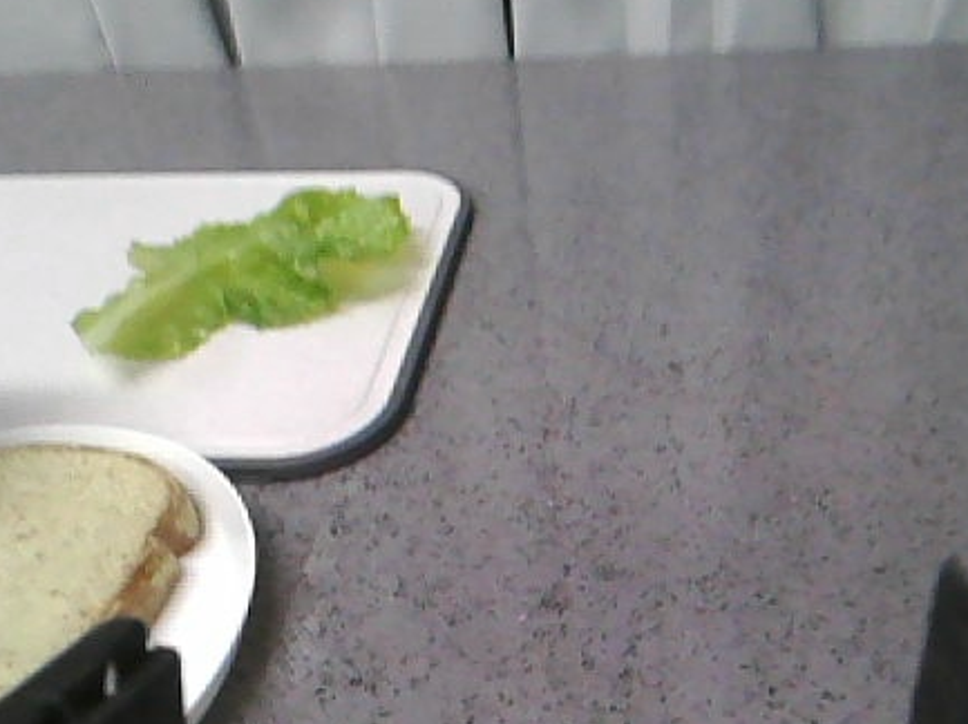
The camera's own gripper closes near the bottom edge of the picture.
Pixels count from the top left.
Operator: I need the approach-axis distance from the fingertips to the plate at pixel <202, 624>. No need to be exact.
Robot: Roughly 19 centimeters ahead of the tips.
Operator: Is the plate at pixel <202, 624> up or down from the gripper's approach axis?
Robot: For pointing at the plate at pixel <202, 624>, the required vertical shift in the gripper's own frame is down.
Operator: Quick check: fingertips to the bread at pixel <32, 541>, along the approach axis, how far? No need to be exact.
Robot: Around 20 centimeters to go.
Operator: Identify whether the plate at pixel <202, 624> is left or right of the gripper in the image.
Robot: Left, as far as I can tell.
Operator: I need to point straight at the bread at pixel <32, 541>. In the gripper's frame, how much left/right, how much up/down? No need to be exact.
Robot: Go 15 centimeters to the left and 9 centimeters down.
